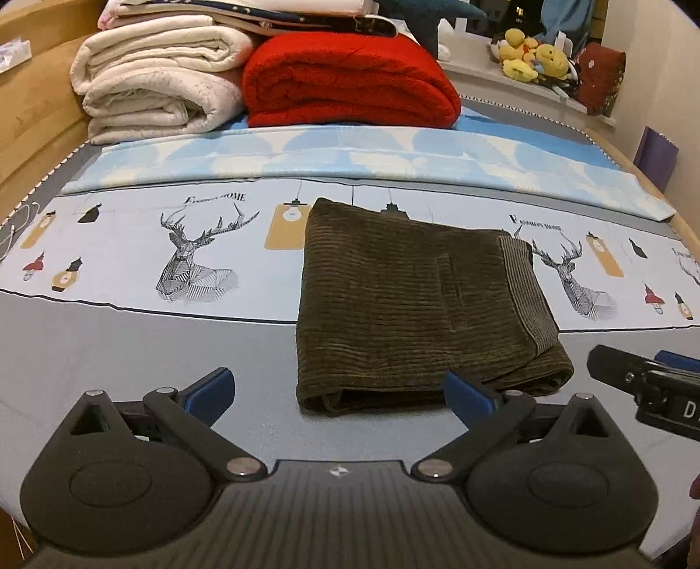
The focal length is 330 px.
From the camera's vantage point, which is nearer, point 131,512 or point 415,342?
point 131,512

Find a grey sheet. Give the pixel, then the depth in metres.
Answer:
[131,350], 0.339 metres

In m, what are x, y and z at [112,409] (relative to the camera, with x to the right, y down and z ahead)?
(-0.065, 0.033, 0.072)

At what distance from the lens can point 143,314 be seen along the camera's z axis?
1.230ft

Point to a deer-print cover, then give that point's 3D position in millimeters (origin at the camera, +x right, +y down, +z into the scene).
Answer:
(192,258), at (-221, -50, 446)

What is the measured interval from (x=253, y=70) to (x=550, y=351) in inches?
32.66

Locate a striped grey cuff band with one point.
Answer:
[525, 288]

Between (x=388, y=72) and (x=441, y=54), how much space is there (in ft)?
2.099

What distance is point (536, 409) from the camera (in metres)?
0.082

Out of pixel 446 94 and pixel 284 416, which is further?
pixel 446 94

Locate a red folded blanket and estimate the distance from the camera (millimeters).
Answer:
[350, 83], 676 millimeters

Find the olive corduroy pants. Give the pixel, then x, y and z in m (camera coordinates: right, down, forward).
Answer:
(407,297), at (0.069, 0.005, 0.342)

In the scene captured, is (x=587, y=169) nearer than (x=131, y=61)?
No

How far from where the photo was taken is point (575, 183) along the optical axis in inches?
26.89

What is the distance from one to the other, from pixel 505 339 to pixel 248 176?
21.10 inches

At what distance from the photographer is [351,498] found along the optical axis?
52mm

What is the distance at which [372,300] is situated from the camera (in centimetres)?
33.5

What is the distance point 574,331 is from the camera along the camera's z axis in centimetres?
38.1

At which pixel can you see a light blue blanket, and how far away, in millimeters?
[350, 153], 664 millimeters

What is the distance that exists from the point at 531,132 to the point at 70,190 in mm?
1445

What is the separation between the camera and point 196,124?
0.716m

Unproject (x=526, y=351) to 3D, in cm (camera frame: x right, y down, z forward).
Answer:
(19.0, 6.0, 29.2)

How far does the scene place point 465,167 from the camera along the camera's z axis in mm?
656
